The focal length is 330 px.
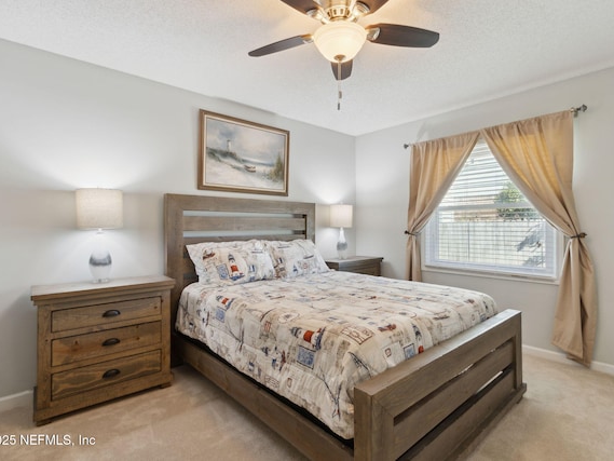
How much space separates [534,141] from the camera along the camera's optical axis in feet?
9.30

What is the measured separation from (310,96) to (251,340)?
2359 millimetres

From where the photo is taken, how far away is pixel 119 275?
2732 millimetres

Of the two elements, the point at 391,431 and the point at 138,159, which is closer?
the point at 391,431

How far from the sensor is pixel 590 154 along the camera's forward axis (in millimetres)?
2595

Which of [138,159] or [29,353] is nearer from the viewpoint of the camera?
[29,353]

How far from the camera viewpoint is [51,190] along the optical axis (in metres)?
2.47

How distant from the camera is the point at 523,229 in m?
3.02

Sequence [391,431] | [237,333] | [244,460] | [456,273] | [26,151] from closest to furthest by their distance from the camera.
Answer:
[391,431] < [244,460] < [237,333] < [26,151] < [456,273]

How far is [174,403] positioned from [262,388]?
2.73ft

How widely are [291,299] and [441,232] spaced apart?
2.27 meters

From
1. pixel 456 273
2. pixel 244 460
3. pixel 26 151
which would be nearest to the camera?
pixel 244 460

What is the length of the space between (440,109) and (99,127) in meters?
3.25

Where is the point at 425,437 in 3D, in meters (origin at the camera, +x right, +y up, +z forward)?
(0.56, -0.97, 1.50)

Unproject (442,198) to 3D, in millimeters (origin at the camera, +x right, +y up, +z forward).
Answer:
(1505, 356, 3541)

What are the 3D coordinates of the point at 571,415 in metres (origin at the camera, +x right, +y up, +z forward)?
(1.65, -1.15, 1.97)

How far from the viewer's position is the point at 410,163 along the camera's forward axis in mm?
3853

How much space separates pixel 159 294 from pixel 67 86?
1.69 meters

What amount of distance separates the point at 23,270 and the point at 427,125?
3.92 metres

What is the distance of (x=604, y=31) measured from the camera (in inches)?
80.9

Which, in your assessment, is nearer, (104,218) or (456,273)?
(104,218)

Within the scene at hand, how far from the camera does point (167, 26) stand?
2120 millimetres

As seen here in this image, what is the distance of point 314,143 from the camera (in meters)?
4.11
